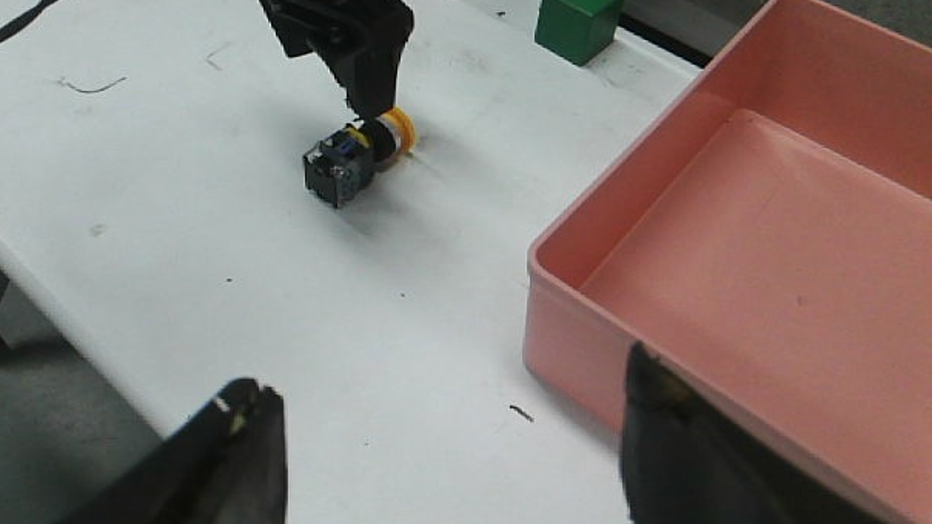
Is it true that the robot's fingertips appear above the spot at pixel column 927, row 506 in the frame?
Yes
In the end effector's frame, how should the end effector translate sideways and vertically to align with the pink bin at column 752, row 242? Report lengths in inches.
Right 8.0 inches, down 4.7 inches
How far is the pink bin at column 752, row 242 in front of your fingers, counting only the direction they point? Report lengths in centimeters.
37.0 centimeters
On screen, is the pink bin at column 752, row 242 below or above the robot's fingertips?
Above
